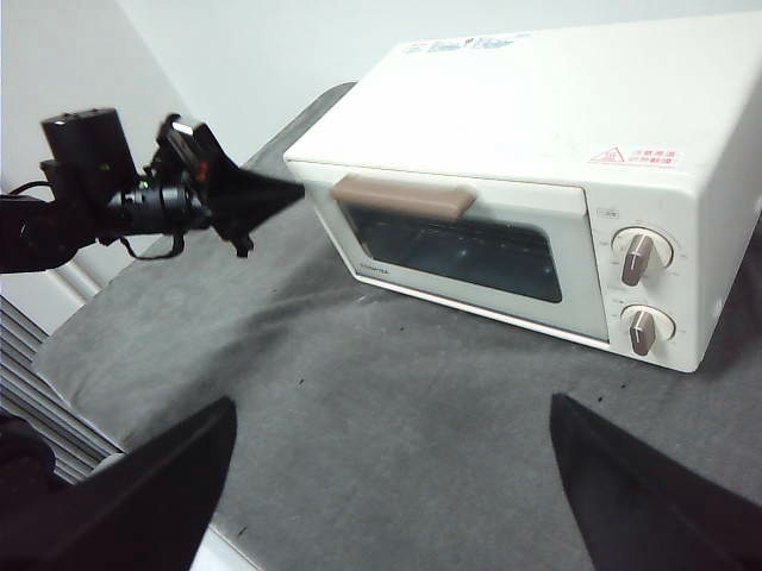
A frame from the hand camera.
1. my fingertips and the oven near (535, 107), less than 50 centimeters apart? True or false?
True
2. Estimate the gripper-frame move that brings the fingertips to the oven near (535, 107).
Right by 11.1 centimeters, up by 4.9 centimeters, forward by 33.1 centimeters
